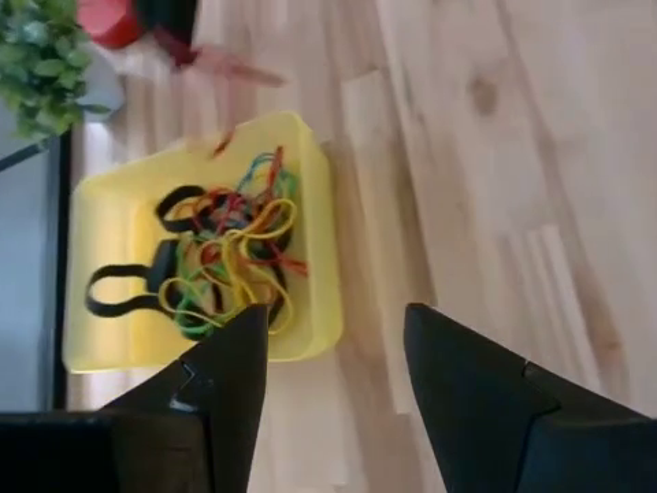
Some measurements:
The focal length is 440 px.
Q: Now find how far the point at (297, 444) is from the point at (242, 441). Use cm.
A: 29.0
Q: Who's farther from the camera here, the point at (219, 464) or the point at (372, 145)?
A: point at (372, 145)
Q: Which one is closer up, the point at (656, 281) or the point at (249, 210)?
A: point at (656, 281)
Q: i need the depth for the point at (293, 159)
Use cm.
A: 38.2
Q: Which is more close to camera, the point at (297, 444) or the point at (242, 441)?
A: point at (242, 441)
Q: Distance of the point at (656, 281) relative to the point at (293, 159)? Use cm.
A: 26.9
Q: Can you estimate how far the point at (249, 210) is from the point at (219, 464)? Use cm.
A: 32.9
